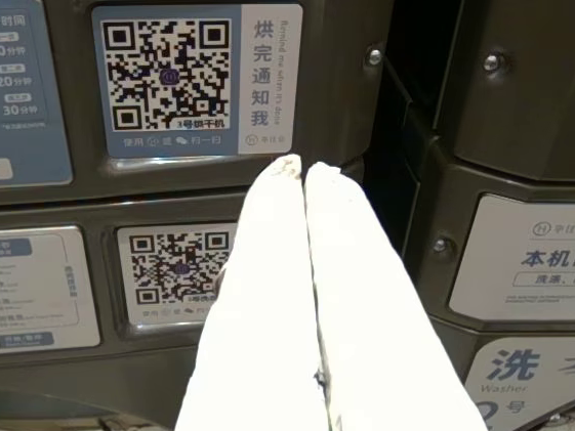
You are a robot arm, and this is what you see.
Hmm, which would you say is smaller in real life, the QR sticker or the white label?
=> QR sticker
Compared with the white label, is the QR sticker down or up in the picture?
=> up
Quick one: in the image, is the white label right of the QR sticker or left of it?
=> right
